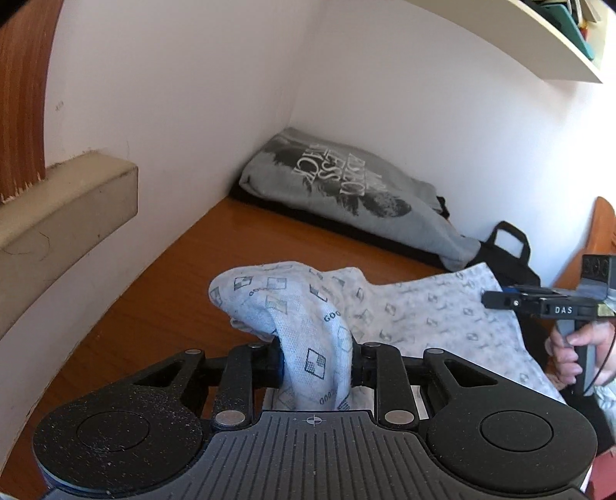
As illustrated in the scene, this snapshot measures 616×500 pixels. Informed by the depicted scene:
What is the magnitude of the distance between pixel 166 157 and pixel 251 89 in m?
0.171

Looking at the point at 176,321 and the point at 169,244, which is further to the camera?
the point at 169,244

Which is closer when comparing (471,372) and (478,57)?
(471,372)

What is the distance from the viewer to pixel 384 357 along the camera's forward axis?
89 mm

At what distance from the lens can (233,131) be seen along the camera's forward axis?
11.81 inches

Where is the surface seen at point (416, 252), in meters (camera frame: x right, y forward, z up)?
(0.138, 0.375, 0.010)

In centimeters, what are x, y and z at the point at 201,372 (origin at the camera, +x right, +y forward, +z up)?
(-3.7, 8.2, -3.7)

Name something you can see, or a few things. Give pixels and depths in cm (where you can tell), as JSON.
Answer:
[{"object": "patterned white garment", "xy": [423, 319]}, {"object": "folded grey printed shirt", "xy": [346, 192], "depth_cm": 39.7}, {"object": "shelf", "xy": [519, 34]}]

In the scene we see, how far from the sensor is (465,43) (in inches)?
17.25

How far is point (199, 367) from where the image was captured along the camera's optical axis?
0.268 feet

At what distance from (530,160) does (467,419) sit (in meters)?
0.784

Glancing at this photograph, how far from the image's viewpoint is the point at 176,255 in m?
0.238

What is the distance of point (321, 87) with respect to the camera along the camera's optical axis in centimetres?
55.2

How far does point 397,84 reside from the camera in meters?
0.528

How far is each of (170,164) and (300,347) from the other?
180mm

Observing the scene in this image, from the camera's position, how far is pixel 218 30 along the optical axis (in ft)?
0.542

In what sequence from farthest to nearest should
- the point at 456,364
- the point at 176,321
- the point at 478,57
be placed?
the point at 478,57 → the point at 176,321 → the point at 456,364

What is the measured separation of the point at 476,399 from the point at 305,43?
56.7cm
